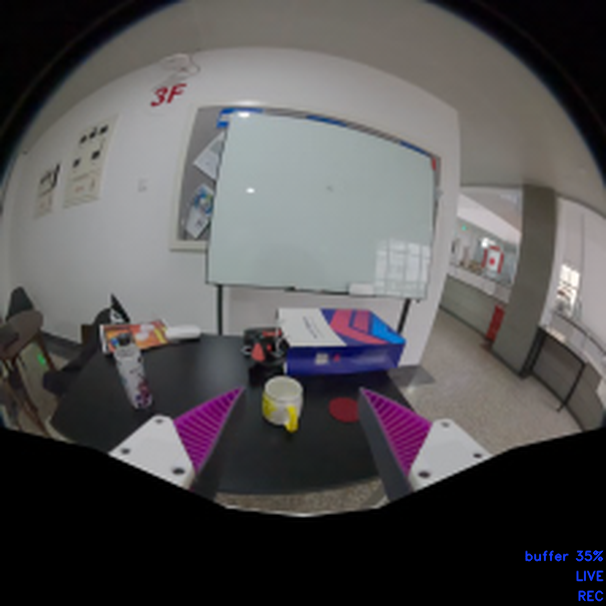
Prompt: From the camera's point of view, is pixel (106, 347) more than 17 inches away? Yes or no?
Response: Yes.

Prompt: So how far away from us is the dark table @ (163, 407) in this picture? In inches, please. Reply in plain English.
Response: Close to 18.0 inches.

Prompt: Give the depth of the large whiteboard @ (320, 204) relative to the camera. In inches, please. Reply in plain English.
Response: I'd estimate 41.9 inches.

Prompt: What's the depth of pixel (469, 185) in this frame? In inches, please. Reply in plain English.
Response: Estimated at 128.5 inches.

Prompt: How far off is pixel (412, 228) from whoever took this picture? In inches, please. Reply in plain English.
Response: Maybe 46.4 inches.

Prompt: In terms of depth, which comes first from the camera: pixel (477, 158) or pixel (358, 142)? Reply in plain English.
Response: That's pixel (358, 142).

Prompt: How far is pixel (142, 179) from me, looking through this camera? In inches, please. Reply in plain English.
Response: Estimated at 45.4 inches.

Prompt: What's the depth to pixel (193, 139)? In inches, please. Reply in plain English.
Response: About 43.9 inches from the camera.

